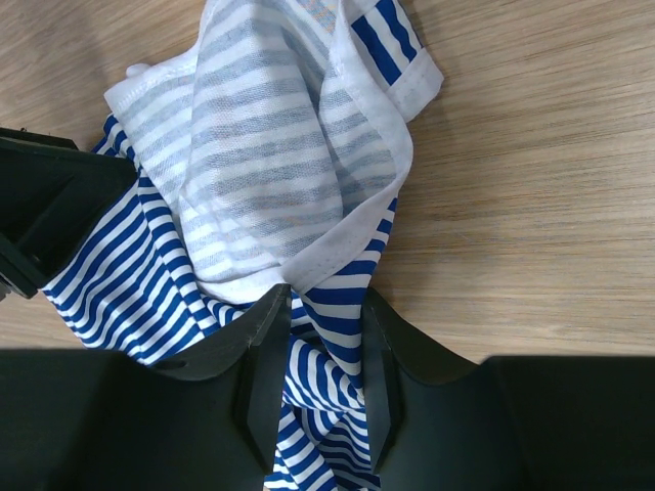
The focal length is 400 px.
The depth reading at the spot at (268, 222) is 5.4 inches.
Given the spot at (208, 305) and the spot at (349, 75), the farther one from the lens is the spot at (208, 305).
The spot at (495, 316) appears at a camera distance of 6.4 inches.
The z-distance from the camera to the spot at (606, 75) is 4.6 inches.
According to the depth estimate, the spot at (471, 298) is 6.5 inches from the camera.
